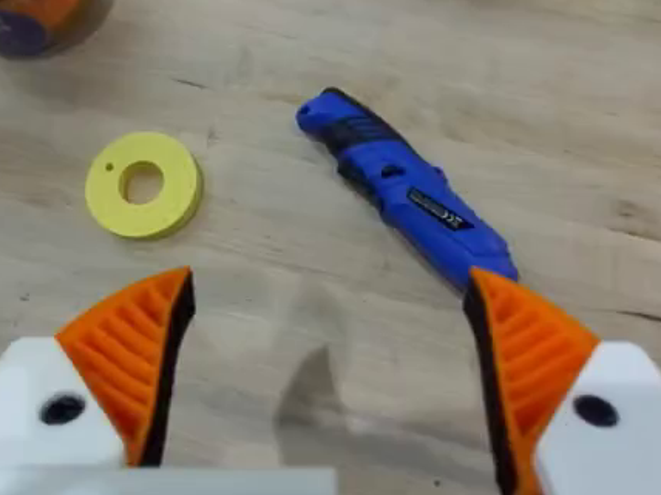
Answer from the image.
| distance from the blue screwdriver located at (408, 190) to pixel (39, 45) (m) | 0.347 |
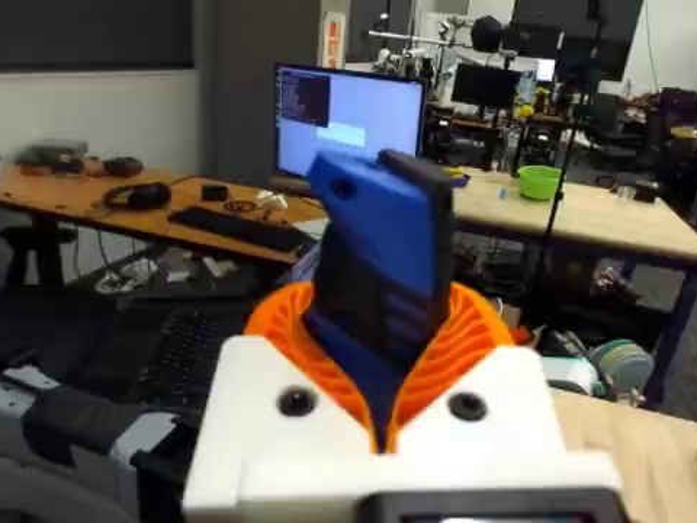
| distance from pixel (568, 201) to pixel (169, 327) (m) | 2.141 |
